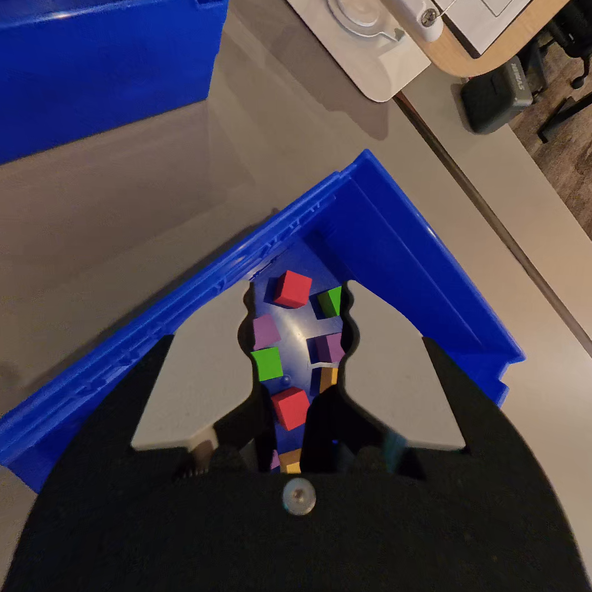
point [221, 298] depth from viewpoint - 112 mm
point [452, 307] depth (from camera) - 244 mm
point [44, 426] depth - 152 mm
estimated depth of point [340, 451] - 231 mm
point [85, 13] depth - 158 mm
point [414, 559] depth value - 42 mm
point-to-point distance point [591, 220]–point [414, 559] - 2630 mm
